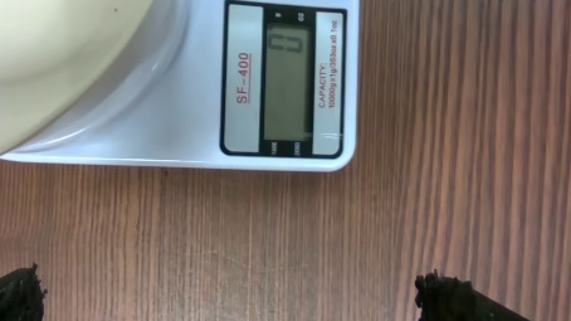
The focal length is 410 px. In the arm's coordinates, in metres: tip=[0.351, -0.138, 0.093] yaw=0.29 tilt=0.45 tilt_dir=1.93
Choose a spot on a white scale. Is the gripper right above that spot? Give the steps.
White scale: pixel (235, 96)
Where the gripper would land: (247, 218)
Gap right in the image ≈ -0.005 m
Gap up in the image ≈ 0.056 m
Image right, in the arm's axes = (cos(yaw), sin(yaw)) = (cos(0.29), sin(0.29)) = (0.958, 0.286)
Image up, in the arm's axes = (-sin(yaw), cos(yaw)) = (-0.286, 0.958)
Move = gap right * image right + gap up * image up = -0.005 * (0.958, 0.286) + 0.056 * (-0.286, 0.958) = (-0.021, 0.052) m
Goal = tip + move = (0.351, -0.138) + (-0.021, 0.052) = (0.330, -0.086) m
Length of the move = sqrt((-0.021)^2 + 0.052^2) = 0.056 m
Lined up (within 0.02 m)? 0.056 >= 0.02, so no
